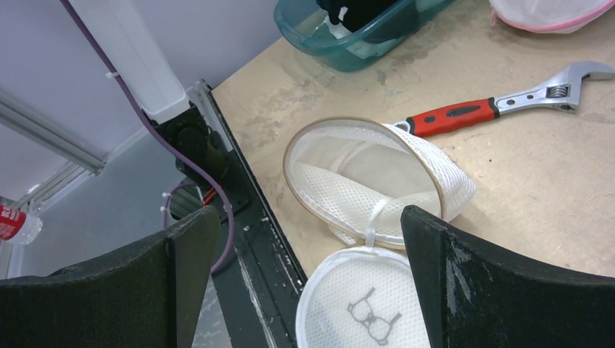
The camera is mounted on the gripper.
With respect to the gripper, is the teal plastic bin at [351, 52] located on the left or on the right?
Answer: Right
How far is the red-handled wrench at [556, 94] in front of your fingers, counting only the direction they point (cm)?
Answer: 22.1 cm
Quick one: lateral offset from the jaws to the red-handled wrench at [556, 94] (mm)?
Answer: Right: 284 mm
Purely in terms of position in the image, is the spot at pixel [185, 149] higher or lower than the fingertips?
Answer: Higher
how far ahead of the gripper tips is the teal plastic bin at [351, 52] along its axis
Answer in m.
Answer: 0.384 m
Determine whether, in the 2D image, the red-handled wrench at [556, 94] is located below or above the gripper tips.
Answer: Above
